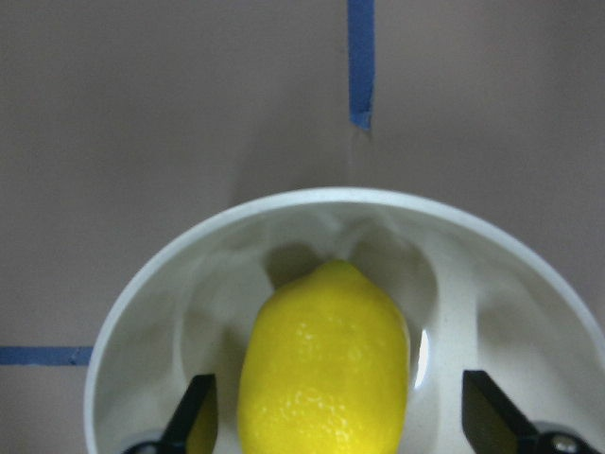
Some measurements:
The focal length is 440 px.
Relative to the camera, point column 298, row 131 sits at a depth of 17.4 cm.
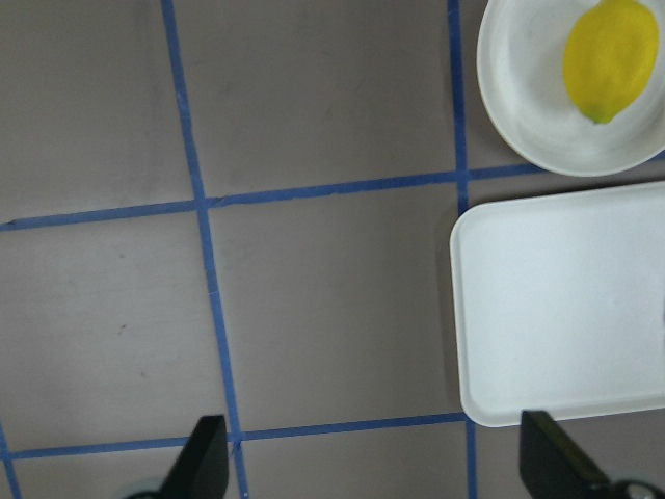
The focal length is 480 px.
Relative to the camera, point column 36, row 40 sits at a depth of 41.1 cm.
